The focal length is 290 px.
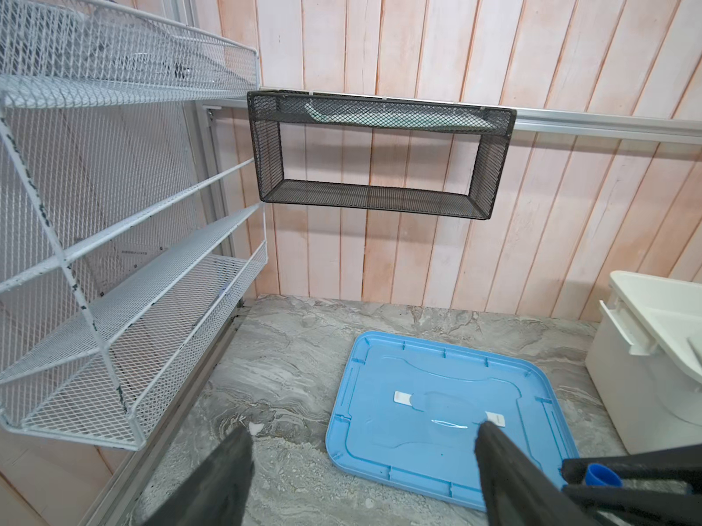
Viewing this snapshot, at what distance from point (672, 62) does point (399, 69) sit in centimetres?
41.7

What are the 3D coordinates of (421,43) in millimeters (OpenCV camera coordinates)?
(111, -318, 463)

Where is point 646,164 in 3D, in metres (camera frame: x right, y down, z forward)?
(0.522, -0.162, 0.504)

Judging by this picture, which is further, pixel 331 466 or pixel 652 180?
pixel 652 180

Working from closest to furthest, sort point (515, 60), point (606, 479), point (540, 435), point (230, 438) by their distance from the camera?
point (230, 438), point (606, 479), point (540, 435), point (515, 60)

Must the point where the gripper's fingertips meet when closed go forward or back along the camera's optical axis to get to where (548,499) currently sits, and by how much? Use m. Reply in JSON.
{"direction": "back", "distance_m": 0.033}

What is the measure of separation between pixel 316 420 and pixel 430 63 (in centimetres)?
54.3

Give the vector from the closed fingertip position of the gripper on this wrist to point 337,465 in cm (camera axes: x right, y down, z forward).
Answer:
(-2.0, 18.5, 27.2)

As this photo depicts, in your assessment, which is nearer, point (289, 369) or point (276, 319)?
point (289, 369)

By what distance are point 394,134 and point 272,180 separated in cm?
22.6

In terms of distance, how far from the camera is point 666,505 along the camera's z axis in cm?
14.0

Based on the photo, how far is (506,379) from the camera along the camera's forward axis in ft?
1.604

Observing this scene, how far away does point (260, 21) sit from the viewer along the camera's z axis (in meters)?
0.466

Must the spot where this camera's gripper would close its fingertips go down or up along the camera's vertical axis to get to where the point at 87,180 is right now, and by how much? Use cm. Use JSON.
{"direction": "up", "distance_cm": 13.9}

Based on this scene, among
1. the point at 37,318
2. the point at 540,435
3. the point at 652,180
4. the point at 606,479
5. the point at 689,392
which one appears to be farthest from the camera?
the point at 652,180

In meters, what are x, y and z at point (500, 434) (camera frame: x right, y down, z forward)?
(0.044, 0.047, 0.083)

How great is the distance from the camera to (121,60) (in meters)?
0.254

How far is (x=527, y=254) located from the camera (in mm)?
592

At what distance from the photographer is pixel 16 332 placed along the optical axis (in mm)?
268

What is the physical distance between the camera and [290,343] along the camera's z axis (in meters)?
0.554

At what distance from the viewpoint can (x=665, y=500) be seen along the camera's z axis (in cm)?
14.2

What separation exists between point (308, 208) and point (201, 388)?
34.7 centimetres

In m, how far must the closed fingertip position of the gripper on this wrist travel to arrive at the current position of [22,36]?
0.286

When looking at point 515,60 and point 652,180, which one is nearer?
point 515,60

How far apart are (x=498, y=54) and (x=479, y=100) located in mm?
61

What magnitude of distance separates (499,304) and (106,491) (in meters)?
0.723

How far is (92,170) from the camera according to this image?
34.8 centimetres
